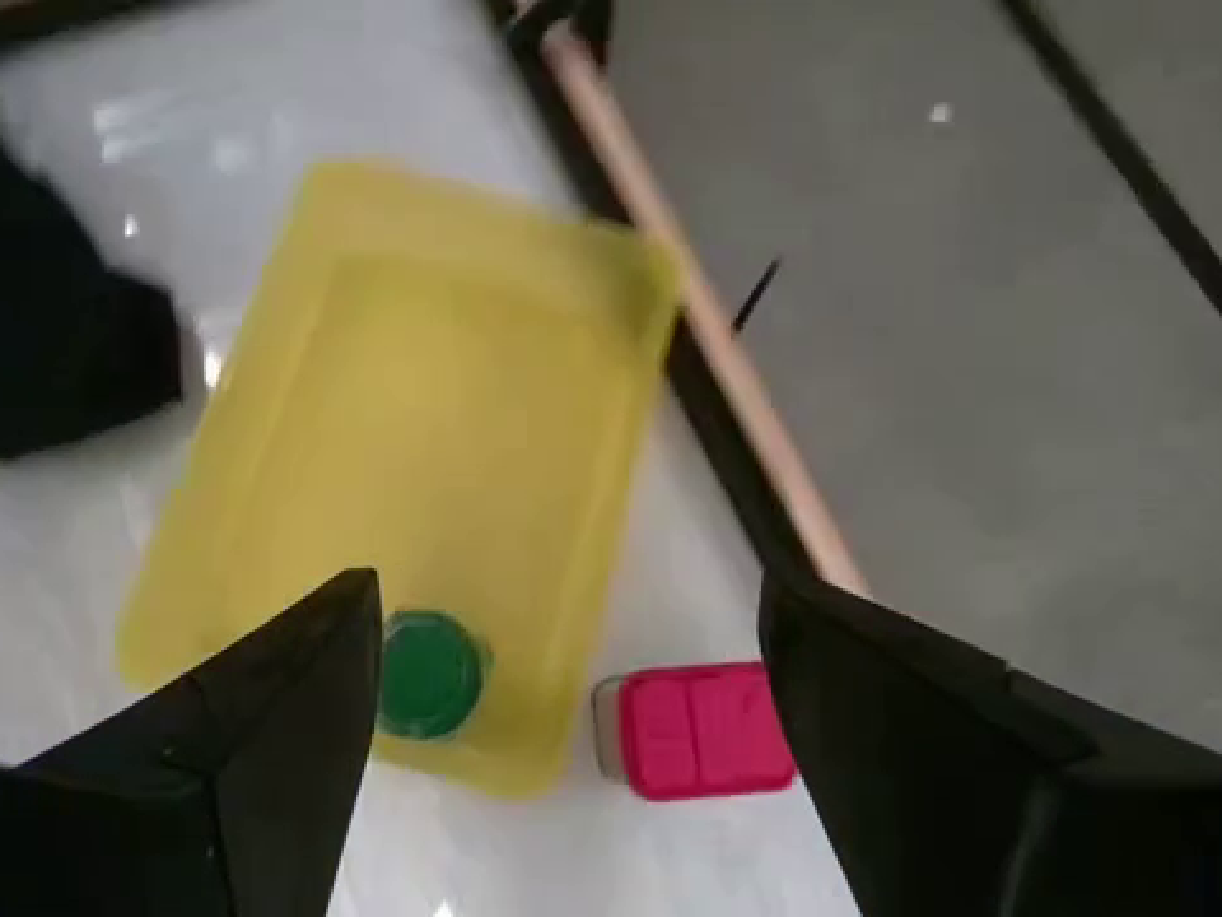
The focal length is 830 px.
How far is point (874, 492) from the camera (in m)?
1.303
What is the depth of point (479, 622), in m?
0.396
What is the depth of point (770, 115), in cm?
149.6
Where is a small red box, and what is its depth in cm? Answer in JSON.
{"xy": [701, 727], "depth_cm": 30.7}
